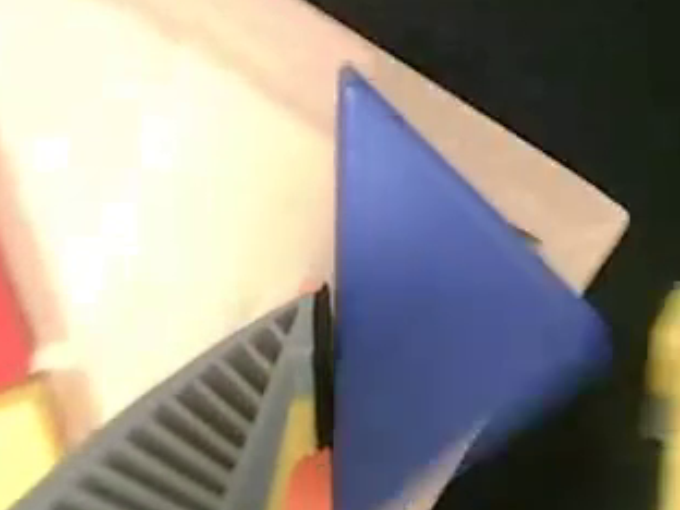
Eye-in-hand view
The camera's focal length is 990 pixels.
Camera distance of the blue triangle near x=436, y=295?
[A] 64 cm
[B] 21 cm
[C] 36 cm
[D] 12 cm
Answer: [D]
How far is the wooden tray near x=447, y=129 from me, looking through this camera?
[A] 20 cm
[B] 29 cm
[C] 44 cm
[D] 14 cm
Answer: [D]
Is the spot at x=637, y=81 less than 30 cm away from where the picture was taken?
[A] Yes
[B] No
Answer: [A]
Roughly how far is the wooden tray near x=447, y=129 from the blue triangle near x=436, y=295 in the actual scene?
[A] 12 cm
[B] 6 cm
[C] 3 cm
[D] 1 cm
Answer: [C]
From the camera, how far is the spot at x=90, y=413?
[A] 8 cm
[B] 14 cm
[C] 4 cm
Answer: [B]
